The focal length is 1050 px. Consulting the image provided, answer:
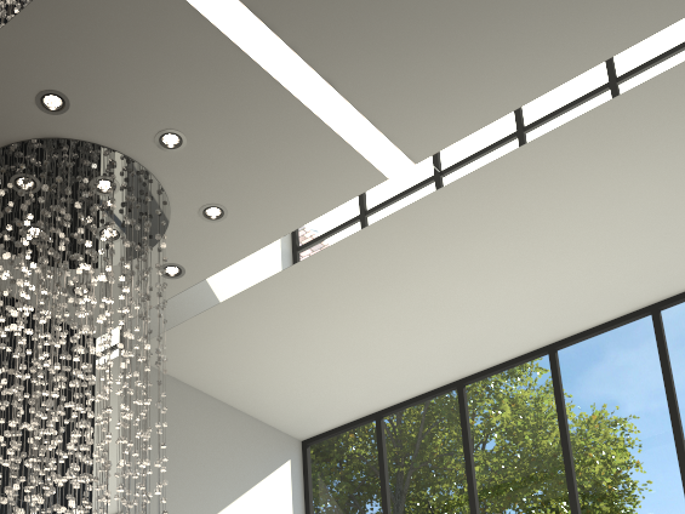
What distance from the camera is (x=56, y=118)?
639cm

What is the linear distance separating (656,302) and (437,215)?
86.3 inches

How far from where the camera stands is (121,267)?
7.09m

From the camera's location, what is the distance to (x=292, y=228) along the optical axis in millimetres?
7377

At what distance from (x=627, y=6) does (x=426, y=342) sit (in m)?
3.35

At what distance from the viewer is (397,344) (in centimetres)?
872

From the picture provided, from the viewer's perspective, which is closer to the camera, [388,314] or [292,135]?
[292,135]

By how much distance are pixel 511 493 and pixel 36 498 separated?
4257mm

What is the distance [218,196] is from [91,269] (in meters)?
1.23

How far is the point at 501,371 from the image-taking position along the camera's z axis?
907 cm

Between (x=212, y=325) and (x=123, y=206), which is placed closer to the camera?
(x=123, y=206)

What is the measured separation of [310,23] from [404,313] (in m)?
2.91

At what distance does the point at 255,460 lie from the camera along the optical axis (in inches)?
368

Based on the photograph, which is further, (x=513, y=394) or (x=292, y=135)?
(x=513, y=394)

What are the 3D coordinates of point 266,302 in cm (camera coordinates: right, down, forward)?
(-57, 34, 807)

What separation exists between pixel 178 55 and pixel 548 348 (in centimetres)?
420

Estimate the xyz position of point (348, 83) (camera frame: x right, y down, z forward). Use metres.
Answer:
(0.03, -0.93, 6.35)

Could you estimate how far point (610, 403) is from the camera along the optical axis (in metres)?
8.31

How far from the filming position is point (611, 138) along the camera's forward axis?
6895 mm

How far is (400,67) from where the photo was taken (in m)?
6.29

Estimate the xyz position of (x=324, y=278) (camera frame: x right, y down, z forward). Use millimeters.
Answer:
(-132, 159, 7876)

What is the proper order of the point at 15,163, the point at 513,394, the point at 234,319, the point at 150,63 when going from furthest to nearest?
the point at 513,394, the point at 234,319, the point at 15,163, the point at 150,63

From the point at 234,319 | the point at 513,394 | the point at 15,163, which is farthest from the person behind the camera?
the point at 513,394
